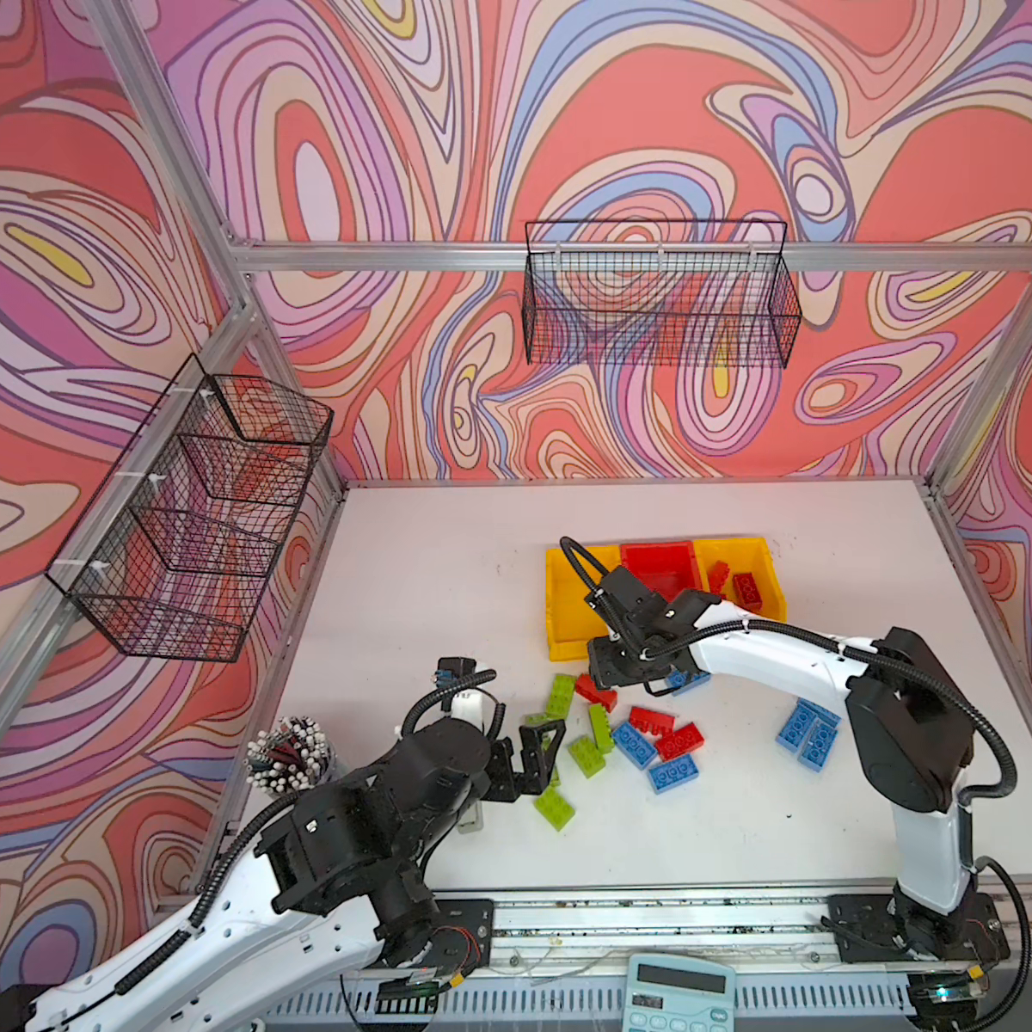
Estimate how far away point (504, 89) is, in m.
0.800
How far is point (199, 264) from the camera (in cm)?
87.9
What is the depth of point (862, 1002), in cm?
70.8
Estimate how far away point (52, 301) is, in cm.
64.3
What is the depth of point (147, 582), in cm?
72.9
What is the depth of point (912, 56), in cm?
77.8
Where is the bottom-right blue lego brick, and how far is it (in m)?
(816, 749), 0.883 m
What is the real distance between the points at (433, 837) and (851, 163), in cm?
97.2
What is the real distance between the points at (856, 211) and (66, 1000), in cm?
118.9
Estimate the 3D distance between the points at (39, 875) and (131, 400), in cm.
51.1
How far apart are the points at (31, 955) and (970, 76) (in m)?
1.406
